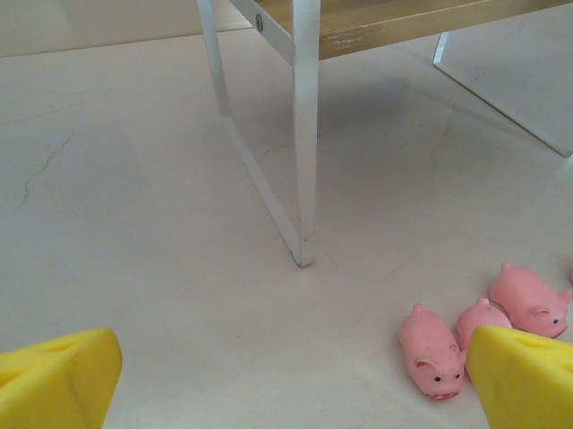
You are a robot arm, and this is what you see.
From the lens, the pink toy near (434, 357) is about 0.189 meters away.
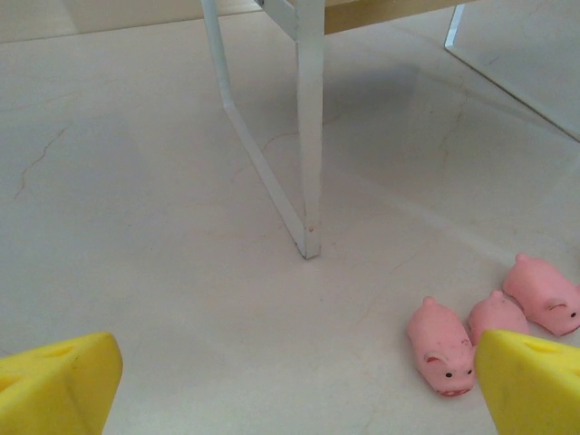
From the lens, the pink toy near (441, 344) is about 0.187 meters away.
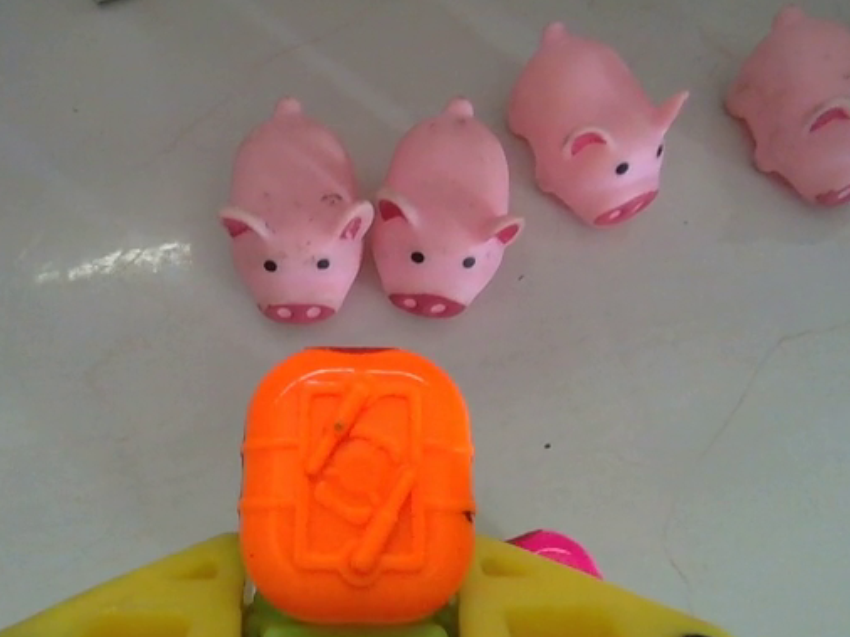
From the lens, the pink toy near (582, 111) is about 0.154 meters away.
